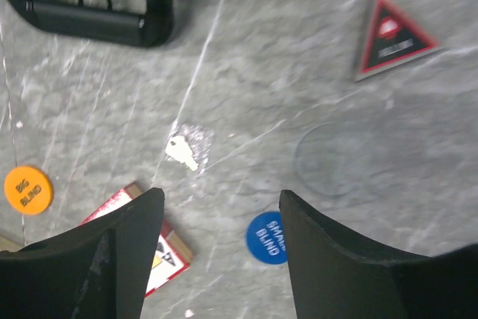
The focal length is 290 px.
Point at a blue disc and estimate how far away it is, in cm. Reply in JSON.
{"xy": [264, 235], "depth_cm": 25.9}
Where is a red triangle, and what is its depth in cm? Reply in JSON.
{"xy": [398, 41], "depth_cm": 21.6}
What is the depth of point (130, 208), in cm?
10.8
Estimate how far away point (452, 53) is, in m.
0.218
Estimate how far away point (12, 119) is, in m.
0.273
